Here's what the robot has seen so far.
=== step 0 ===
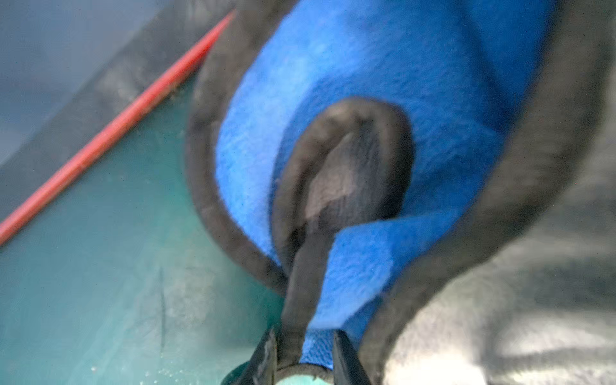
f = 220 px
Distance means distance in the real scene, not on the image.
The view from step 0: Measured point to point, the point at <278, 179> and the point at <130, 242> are 55 mm apart.
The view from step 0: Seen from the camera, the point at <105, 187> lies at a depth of 67 mm.
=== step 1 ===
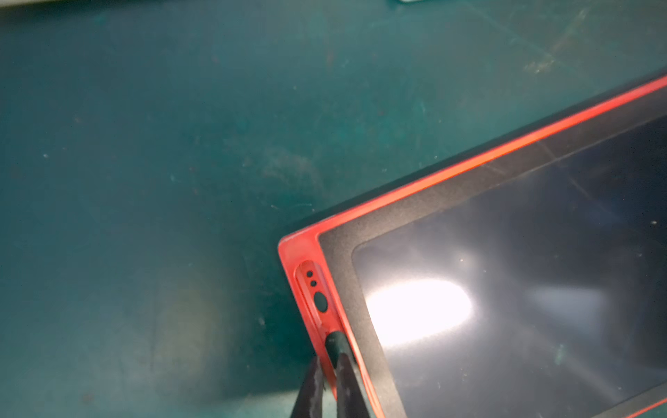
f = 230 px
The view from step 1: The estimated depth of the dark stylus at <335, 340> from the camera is 91 mm.
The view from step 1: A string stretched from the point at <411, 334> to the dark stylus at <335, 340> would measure 32 mm.
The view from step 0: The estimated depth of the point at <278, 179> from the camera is 75 mm.
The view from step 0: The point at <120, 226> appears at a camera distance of 72 mm.
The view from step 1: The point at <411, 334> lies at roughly 97 mm from the camera.
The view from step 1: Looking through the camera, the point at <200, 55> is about 75 mm away.
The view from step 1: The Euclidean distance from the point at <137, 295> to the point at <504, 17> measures 160 mm.
